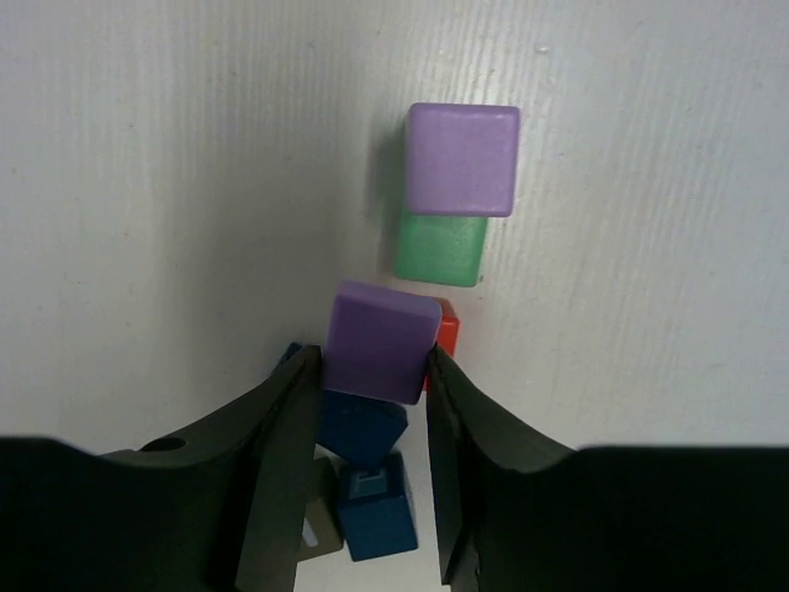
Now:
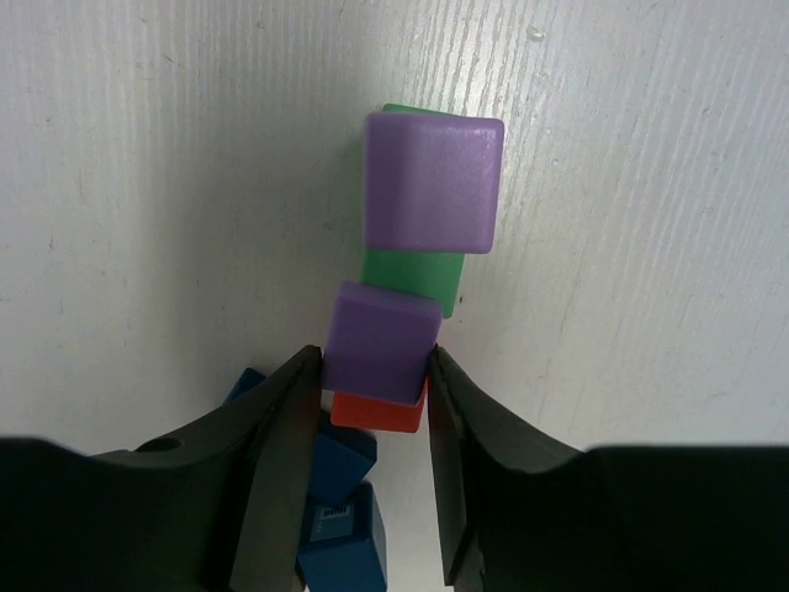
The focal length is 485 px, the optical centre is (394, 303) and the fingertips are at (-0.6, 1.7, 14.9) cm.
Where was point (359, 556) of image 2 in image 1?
[394, 512]
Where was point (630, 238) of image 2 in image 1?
[629, 222]
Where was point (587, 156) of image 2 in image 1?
[588, 150]
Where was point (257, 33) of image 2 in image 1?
[308, 51]
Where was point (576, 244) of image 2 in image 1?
[581, 228]
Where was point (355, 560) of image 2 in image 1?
[390, 516]
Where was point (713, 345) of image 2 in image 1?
[708, 319]
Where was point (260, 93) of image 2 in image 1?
[310, 102]
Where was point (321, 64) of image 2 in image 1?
[360, 77]
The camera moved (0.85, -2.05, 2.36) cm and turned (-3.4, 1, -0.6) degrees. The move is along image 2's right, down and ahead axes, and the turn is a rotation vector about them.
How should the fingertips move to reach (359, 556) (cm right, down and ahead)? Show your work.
Same point in image 1: (394, 512)
Lens distortion: small
With the camera's turn undone = (394, 512) rotated by (3.4, -1, 0.6) degrees = (384, 479)
Shift in y = 479 - 556 = -77 px
Pixels from centre = 479 - 303 = 176 px
Depth = (focal length * move down - pixels from centre * move ahead) / shift = (485 * (-2.05) - 176 * 2.36) / (-77) = (-994.25 - 415.36) / (-77) = -1409.61 / (-77) = 18.3 cm
Right of the camera = (x - centre x) * depth / focal length = (359 - 394) * 18.3 / 485 = -1.3 cm
Down from the camera = (y - centre y) * depth / focal length = (556 - 303) * 18.3 / 485 = 9.5 cm
From the fingertips = (right, down, depth) - fingertips = (-1.3, 9.5, 18.3) - (-0.6, 1.7, 14.9) = (-0.7, 7.8, 3.4) cm
Between the fingers? no
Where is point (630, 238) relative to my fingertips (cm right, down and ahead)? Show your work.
Same point in image 1: (629, 222)
Lens distortion: small
With the camera's turn undone = (629, 222) rotated by (3.4, -1, 0.6) degrees = (622, 195)
Shift in y = 195 - 238 = -43 px
Pixels from centre = 195 - 303 = -108 px
Depth = (focal length * move down - pixels from centre * move ahead) / shift = (485 * (-2.05) - (-108) * 2.36) / (-43) = (-994.25 - (-254.88)) / (-43) = -739.37 / (-43) = 17.2 cm
Right of the camera = (x - centre x) * depth / focal length = (630 - 394) * 17.2 / 485 = 8.4 cm
Down from the camera = (y - centre y) * depth / focal length = (238 - 303) * 17.2 / 485 = -2.3 cm
From the fingertips = (right, down, depth) - fingertips = (8.4, -2.3, 17.2) - (-0.6, 1.7, 14.9) = (9.0, -4.0, 2.3) cm
Between the fingers? no
